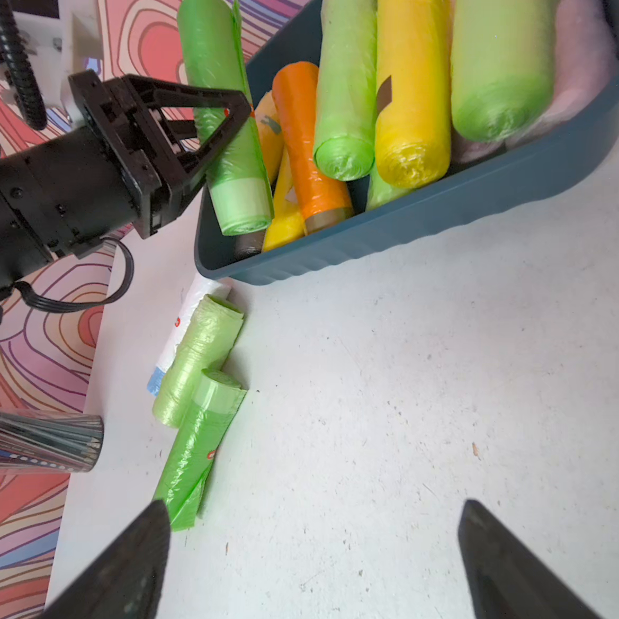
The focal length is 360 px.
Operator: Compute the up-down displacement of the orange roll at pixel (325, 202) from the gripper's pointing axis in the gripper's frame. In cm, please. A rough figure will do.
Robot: up by 4 centimeters
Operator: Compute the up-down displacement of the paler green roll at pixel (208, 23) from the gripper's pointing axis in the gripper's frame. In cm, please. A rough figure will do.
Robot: up by 15 centimeters
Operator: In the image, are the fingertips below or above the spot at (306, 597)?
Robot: above
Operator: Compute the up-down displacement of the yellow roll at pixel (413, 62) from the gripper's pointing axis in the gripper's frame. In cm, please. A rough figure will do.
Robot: up by 12 centimeters
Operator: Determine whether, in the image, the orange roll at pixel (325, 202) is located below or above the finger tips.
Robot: above
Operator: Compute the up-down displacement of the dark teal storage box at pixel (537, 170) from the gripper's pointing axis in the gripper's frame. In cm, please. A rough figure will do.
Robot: up by 7 centimeters
